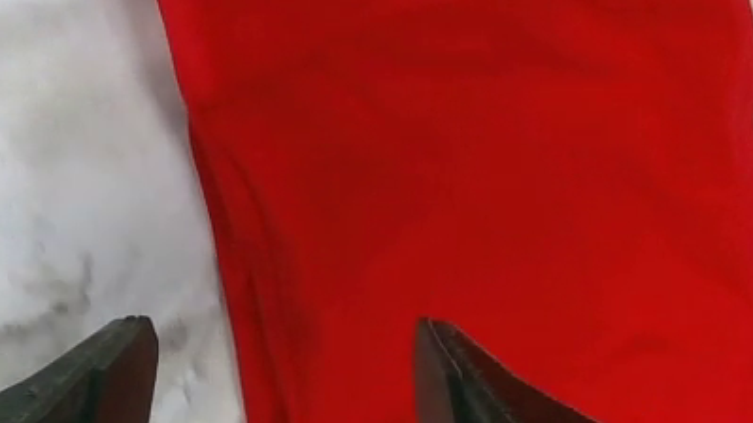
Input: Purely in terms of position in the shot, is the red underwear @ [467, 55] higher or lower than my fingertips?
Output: higher
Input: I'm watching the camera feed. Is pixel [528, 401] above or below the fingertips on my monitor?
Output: below
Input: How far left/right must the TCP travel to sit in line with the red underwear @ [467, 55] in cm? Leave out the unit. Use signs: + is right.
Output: +4.6
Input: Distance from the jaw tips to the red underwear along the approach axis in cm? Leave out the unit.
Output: 7.7
